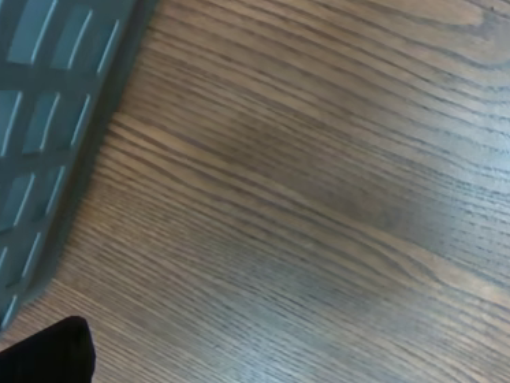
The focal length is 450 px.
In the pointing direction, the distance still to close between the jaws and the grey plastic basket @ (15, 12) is 8.0 cm.
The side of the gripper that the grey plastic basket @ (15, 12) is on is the left.
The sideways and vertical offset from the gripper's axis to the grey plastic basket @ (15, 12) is 9.7 cm left and 6.0 cm up.
